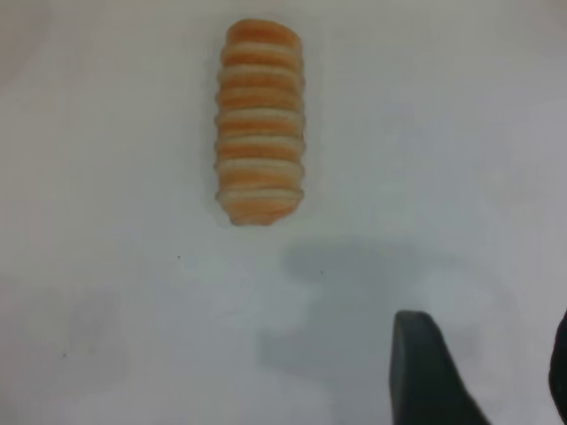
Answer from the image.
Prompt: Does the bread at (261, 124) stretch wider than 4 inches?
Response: No

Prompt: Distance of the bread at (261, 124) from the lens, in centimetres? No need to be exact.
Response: 37 centimetres

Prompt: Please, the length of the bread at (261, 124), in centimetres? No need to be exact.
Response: 15 centimetres

